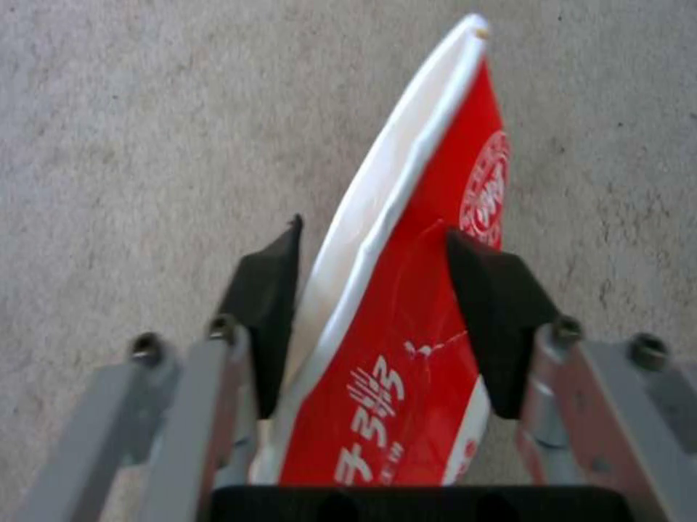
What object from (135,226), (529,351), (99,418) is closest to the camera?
(99,418)

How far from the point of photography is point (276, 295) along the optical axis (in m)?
0.09

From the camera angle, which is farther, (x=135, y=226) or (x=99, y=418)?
(x=135, y=226)

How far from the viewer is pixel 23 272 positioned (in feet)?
0.56

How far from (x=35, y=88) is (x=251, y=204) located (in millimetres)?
132

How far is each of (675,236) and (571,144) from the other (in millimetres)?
60

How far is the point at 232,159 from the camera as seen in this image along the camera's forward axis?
18.3 cm

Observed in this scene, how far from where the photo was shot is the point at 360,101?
0.19 m

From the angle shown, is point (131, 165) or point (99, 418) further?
point (131, 165)

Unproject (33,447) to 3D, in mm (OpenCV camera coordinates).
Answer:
(-140, 62, 156)

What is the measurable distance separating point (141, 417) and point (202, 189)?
12.1 cm

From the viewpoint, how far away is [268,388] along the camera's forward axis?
93mm

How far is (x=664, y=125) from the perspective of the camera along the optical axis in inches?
7.37

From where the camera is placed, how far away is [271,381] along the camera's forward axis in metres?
0.09

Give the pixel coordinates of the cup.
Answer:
(406,290)

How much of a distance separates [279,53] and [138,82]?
78 millimetres

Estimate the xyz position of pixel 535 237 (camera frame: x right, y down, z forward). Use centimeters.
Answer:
(9.2, -0.9, 17.5)

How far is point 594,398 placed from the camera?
6.9 cm
